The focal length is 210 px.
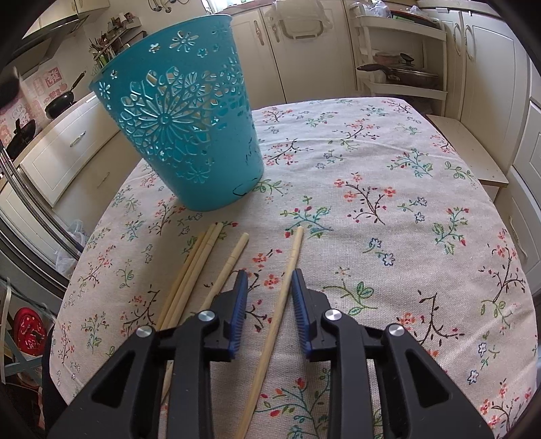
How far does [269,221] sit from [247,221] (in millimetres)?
20

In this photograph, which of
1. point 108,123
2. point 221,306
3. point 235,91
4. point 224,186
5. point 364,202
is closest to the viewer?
point 221,306

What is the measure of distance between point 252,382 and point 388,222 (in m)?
0.140

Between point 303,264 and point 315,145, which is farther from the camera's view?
point 315,145

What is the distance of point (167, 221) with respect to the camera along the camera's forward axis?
20.3 cm

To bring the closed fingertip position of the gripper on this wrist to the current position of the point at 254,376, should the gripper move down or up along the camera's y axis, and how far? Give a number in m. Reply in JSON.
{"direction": "down", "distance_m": 0.049}

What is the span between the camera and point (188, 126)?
123 mm

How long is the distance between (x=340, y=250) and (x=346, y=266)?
0.52 inches

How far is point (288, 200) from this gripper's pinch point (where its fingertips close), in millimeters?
77

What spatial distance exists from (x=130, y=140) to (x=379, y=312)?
0.214 meters

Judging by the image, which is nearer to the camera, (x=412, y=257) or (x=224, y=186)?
(x=412, y=257)

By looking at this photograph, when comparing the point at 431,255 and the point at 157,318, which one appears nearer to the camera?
the point at 431,255

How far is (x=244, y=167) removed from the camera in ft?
0.581

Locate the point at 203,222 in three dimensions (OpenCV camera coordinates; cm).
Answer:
(-6.3, -0.4, 18.7)

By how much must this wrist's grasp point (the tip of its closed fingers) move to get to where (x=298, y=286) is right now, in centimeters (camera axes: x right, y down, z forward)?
(1.4, -0.5, -2.4)

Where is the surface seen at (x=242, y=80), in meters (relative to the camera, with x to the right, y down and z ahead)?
(-0.023, -0.120, 0.139)

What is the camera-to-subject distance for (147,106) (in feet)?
0.330

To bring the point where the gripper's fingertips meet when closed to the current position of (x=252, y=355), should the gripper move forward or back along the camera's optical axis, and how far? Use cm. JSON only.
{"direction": "back", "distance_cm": 2.5}

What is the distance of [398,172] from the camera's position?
164 millimetres

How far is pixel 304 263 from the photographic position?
136mm

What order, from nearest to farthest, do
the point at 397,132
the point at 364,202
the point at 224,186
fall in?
1. the point at 364,202
2. the point at 224,186
3. the point at 397,132

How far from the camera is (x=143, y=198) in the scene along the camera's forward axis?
0.809 ft

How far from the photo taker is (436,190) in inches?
5.43

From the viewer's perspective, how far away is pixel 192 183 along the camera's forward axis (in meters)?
0.164

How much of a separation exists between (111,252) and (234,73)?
0.766 feet

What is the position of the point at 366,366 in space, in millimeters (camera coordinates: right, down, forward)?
(30, 44, 49)

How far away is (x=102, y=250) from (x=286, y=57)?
1.015 meters
